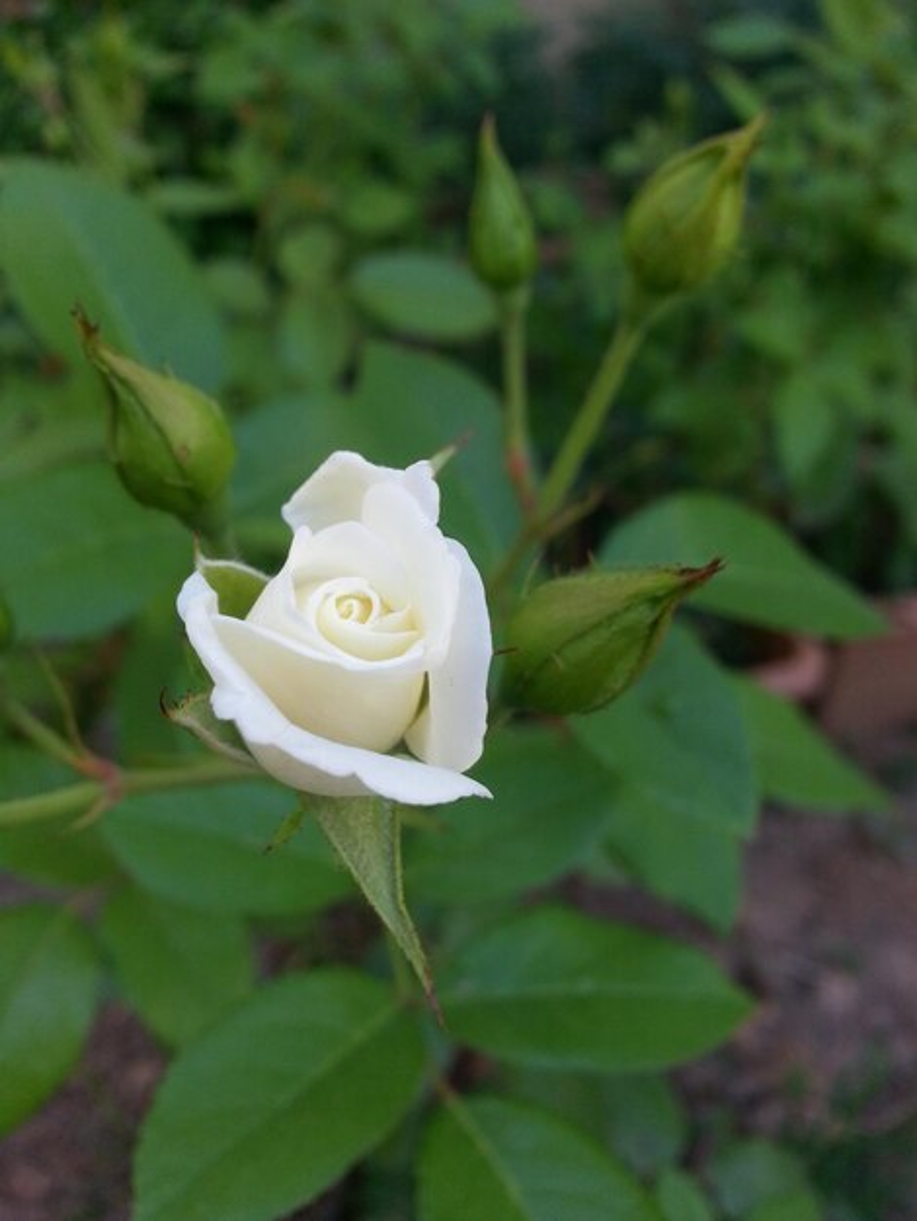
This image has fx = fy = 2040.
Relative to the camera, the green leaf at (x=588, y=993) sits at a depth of 365 millimetres.
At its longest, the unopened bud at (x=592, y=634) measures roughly 34 millimetres.
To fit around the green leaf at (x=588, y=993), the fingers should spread 26 millimetres.
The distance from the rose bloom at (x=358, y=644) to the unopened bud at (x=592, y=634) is 43 millimetres.
